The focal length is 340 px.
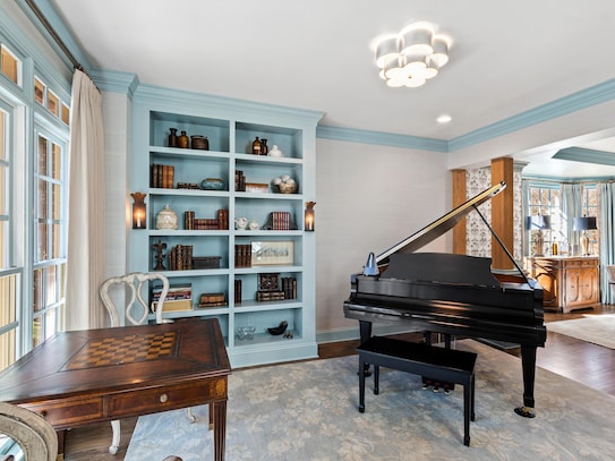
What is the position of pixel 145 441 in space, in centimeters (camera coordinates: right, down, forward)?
(-105, 137, 225)

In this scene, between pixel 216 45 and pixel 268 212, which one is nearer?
pixel 216 45

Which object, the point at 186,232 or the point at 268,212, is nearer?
the point at 186,232

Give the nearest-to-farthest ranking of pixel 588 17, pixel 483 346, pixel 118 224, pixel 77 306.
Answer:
pixel 588 17 < pixel 77 306 < pixel 118 224 < pixel 483 346

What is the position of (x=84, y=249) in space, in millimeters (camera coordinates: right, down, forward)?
(-1566, 137, 2464)

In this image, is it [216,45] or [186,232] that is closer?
[216,45]

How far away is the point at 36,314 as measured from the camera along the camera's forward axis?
2.18 meters

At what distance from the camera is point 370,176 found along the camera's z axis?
450 cm

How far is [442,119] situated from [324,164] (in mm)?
1495

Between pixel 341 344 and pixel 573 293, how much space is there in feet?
15.0

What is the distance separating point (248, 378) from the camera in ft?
10.3

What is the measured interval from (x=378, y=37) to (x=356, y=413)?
2686mm

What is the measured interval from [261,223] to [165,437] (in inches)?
90.3

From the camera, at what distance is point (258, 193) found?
368 cm

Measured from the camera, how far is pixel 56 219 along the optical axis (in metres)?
2.50

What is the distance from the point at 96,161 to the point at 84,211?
45 centimetres

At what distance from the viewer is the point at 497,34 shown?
219 centimetres

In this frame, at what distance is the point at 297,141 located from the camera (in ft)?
12.9

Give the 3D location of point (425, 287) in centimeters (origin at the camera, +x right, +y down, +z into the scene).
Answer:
(97, 47, 272)

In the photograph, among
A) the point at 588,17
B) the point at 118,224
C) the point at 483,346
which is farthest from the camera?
the point at 483,346

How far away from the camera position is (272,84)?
3.09 meters

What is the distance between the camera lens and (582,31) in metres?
2.11

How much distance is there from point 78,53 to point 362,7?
6.80 ft
